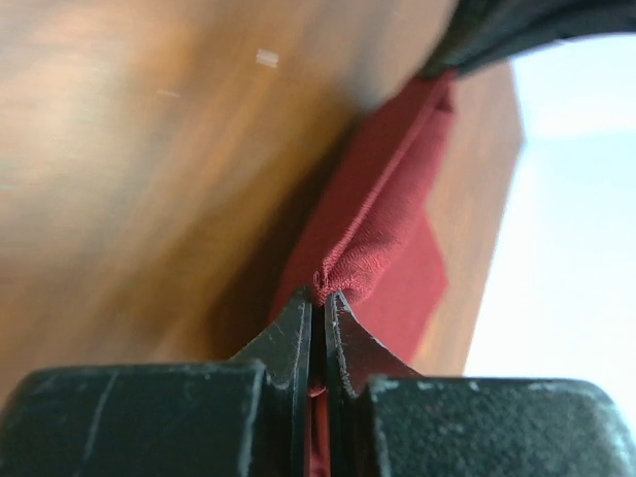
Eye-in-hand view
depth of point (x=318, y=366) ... 0.104 m.
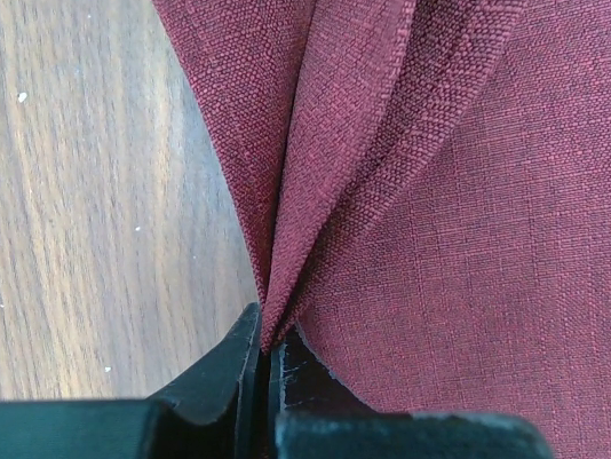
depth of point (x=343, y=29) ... 0.108 m.
